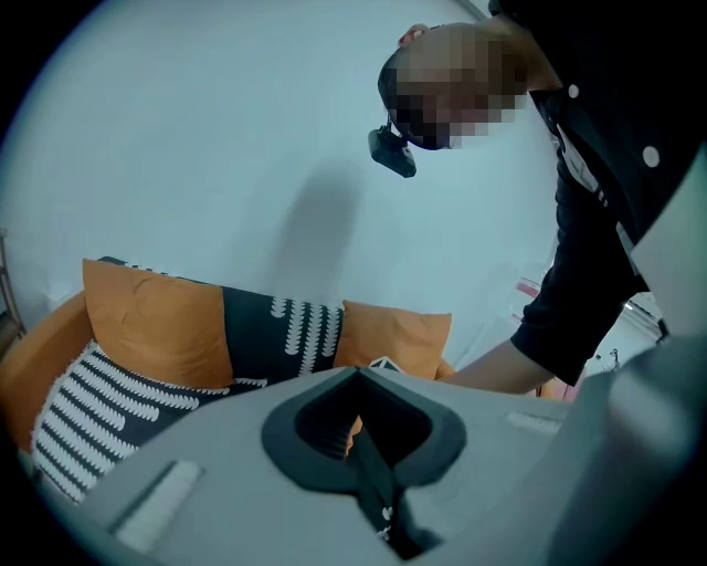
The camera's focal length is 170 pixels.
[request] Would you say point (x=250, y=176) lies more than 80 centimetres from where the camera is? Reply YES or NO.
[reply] NO.
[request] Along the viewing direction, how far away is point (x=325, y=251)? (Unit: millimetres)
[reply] 553 millimetres.
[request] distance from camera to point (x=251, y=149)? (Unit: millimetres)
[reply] 348 millimetres.
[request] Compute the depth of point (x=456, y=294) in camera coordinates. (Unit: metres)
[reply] 0.890 metres.
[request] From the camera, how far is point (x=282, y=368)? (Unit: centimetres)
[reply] 53.8 centimetres.
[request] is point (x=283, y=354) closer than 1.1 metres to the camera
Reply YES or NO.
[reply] YES.
